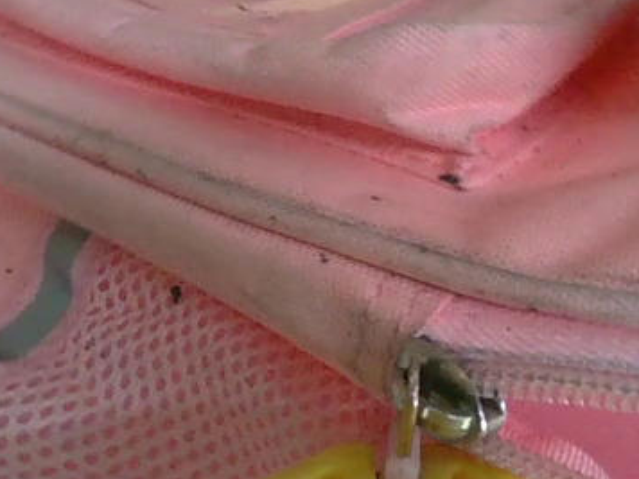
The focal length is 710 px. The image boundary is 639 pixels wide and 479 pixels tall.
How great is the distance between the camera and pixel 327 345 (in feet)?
0.31

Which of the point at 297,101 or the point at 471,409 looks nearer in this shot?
the point at 471,409

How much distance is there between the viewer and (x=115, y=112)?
0.13 metres

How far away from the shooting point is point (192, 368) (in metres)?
0.12

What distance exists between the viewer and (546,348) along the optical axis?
80 millimetres

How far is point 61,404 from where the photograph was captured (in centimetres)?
12.8

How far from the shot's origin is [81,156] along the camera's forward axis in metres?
0.12

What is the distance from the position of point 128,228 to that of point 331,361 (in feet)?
0.14

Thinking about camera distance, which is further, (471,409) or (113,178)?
(113,178)

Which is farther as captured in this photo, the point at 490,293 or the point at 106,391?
the point at 106,391

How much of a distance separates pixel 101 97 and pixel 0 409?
2.30 inches

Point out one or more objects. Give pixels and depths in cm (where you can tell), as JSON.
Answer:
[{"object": "metal slider", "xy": [455, 404], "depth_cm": 8.2}, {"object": "pink mesh side pocket", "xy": [153, 395]}]

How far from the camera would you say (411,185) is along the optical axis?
0.11 metres

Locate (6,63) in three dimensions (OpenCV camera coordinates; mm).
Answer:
(-63, -35, 145)

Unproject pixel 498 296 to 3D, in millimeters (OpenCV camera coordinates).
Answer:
(22, 7, 85)

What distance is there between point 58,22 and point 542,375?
0.12m

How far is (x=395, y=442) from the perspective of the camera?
0.08 meters
